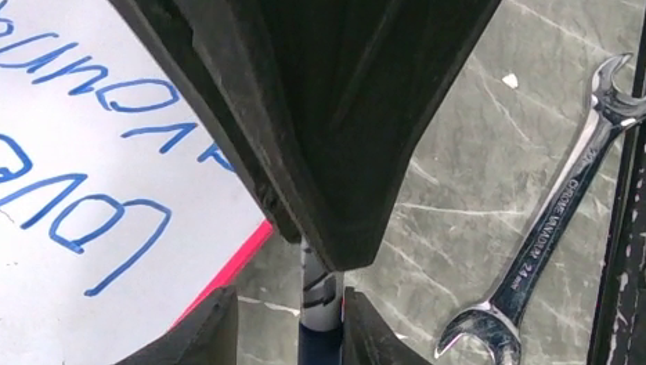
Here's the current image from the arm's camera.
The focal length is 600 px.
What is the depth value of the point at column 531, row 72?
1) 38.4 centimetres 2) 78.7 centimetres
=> 1
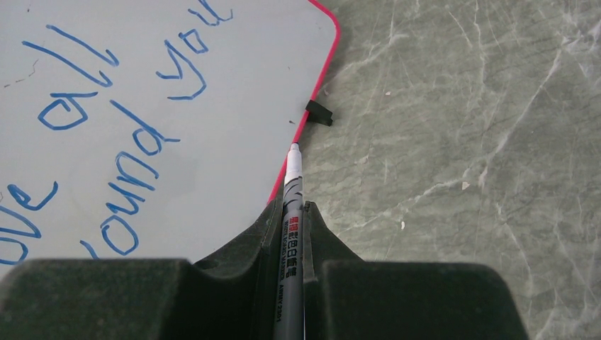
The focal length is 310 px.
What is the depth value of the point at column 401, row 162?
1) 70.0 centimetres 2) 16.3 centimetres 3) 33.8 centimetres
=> 3
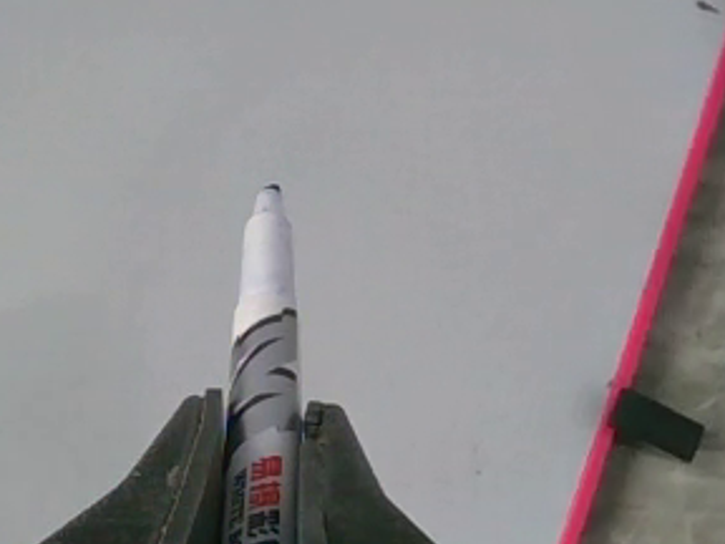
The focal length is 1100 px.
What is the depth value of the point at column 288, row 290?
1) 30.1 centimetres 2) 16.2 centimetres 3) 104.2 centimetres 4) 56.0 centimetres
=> 2
